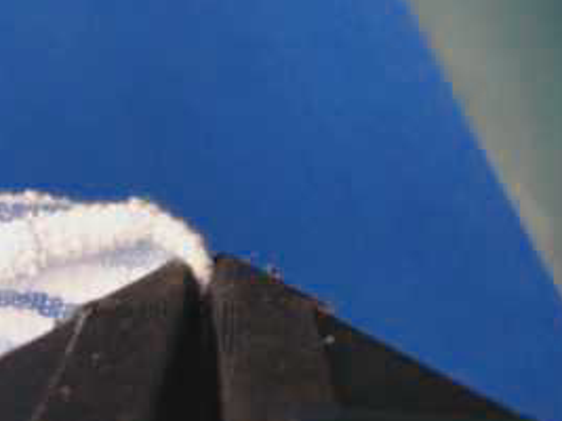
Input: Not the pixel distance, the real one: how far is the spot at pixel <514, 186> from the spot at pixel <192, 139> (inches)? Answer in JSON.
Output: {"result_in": 3.4}
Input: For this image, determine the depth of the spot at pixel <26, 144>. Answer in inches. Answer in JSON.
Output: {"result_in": 13.6}
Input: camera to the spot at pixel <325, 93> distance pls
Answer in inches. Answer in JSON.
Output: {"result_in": 14.5}
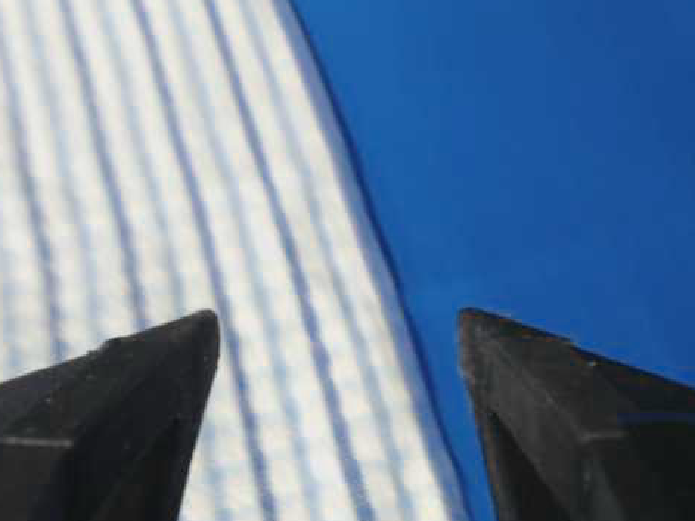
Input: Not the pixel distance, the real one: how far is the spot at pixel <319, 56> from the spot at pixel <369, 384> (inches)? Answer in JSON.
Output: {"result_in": 5.3}
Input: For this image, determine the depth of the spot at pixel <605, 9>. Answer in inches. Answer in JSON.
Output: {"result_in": 15.3}
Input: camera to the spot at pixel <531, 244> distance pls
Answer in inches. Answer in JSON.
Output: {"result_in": 12.9}
